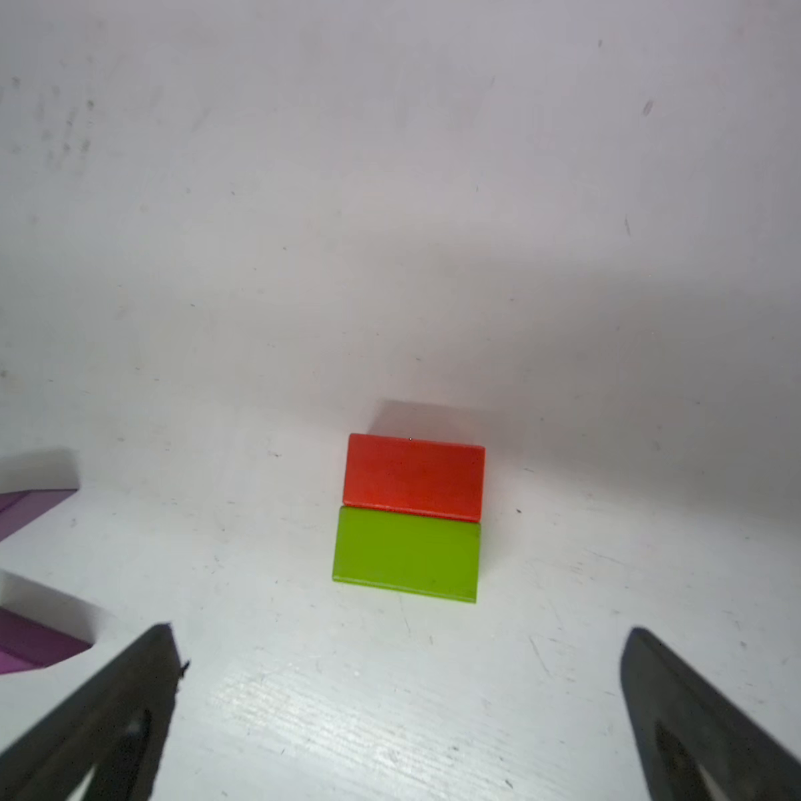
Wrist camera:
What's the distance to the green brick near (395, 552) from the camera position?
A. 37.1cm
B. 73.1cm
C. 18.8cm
C. 18.8cm

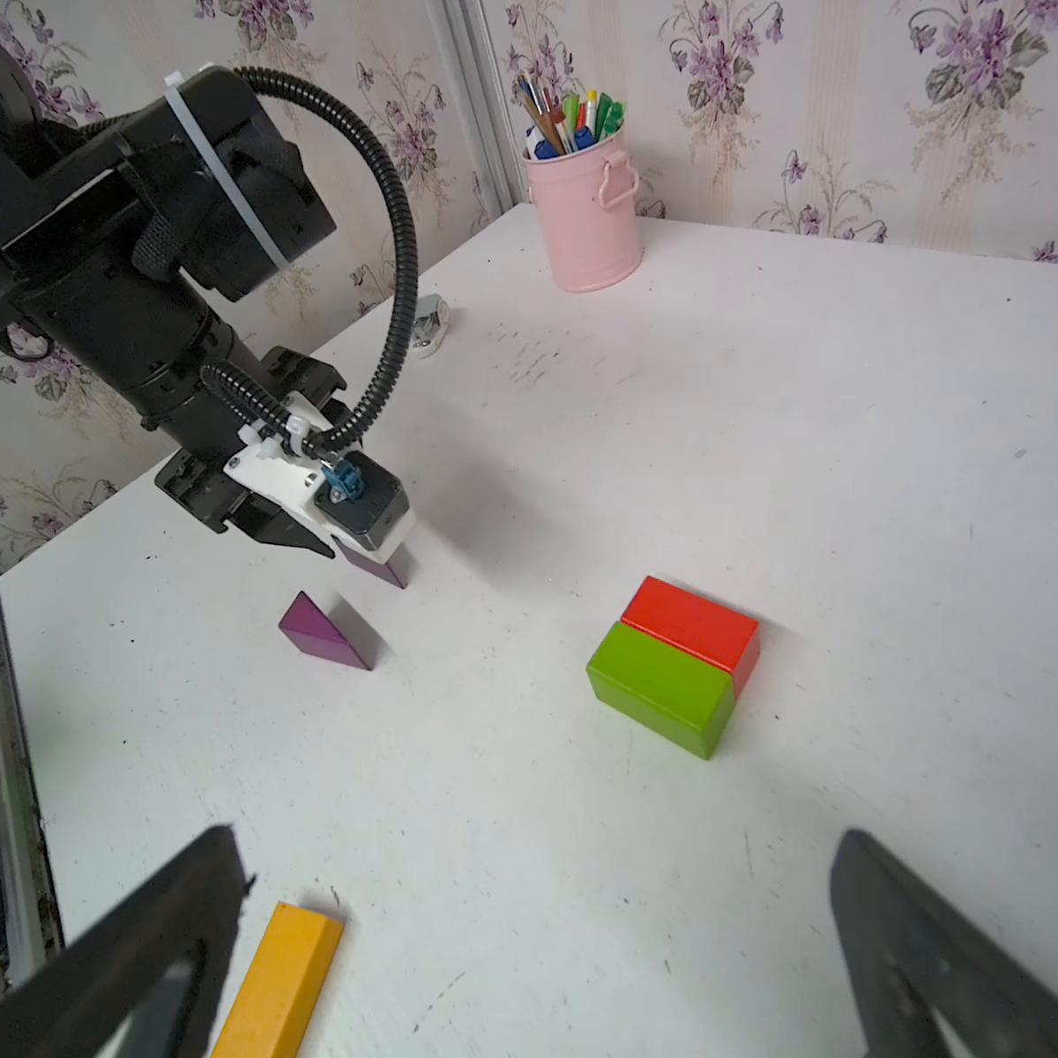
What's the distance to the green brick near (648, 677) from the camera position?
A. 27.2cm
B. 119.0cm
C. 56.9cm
A. 27.2cm

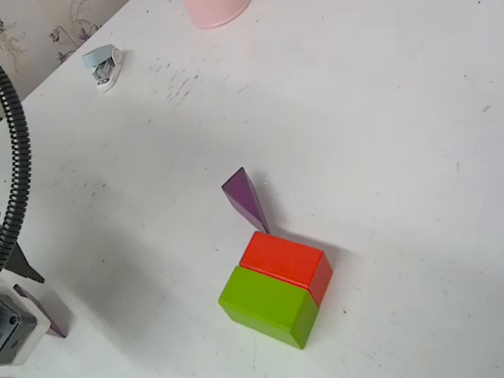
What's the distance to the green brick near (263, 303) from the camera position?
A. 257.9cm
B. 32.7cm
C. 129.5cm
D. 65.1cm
B. 32.7cm

